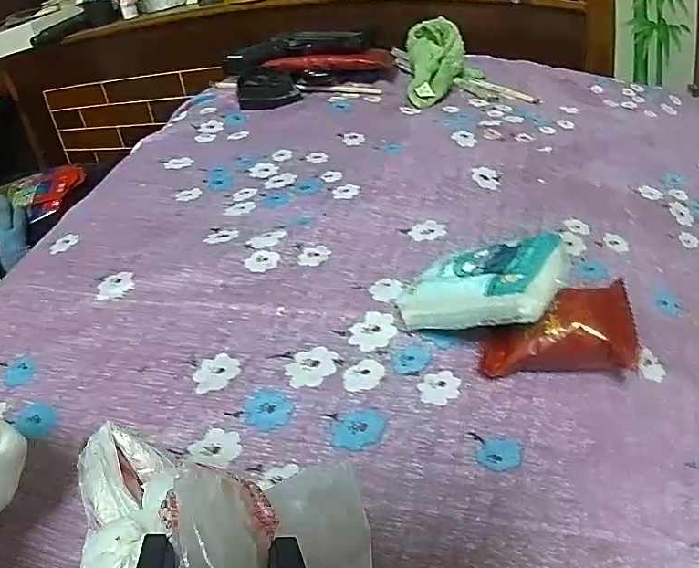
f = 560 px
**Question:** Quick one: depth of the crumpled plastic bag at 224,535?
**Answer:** ~10.0 cm

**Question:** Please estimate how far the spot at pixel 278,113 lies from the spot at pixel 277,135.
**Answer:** ~7.1 cm

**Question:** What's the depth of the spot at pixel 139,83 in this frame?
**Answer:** ~99.2 cm

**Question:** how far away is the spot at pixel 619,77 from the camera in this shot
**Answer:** ~93.8 cm

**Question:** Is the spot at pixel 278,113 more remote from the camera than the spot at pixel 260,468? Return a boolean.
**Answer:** true

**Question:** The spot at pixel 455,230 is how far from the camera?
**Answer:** ~35.2 cm

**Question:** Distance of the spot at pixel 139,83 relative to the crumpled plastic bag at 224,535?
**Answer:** ~106.4 cm

